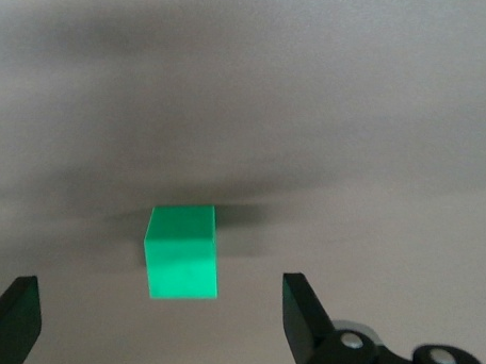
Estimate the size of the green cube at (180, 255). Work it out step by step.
Real span ≈ 5.0 cm
Edges: (180, 205), (180, 298)
Span in the image = 298 - 205 = 93 px
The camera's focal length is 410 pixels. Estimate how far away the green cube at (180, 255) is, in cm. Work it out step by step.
Distance from the camera = focal length · real span / span in the image = 410 · 5.0 / 93 = 22.0 cm
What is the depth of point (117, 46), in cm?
21.0
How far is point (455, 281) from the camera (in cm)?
24.5
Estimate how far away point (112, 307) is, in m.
0.268
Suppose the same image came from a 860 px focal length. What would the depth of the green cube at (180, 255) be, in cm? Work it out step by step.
Distance from the camera = focal length · real span / span in the image = 860 · 5.0 / 93 = 46.2 cm
